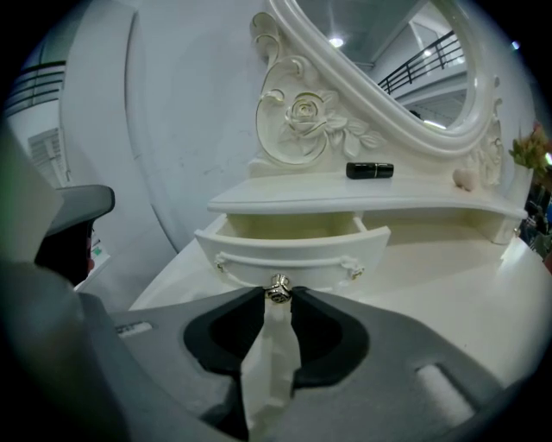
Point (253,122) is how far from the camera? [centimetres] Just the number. 22.1
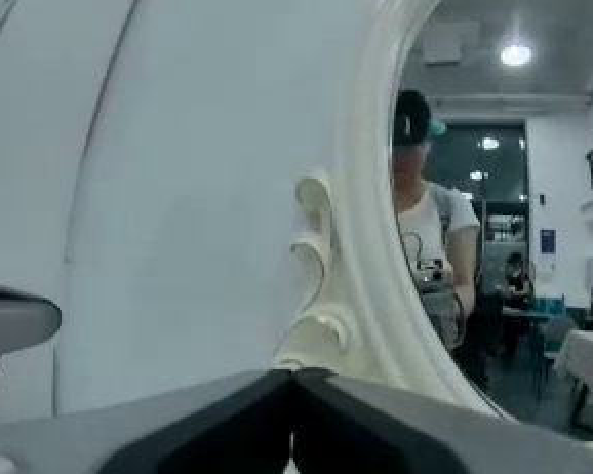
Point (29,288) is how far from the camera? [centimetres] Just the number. 48.8
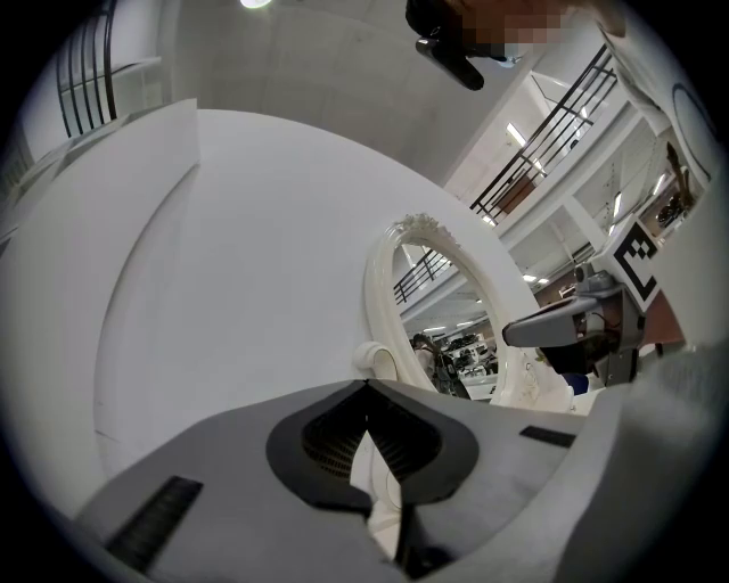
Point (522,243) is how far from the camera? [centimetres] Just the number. 226.7
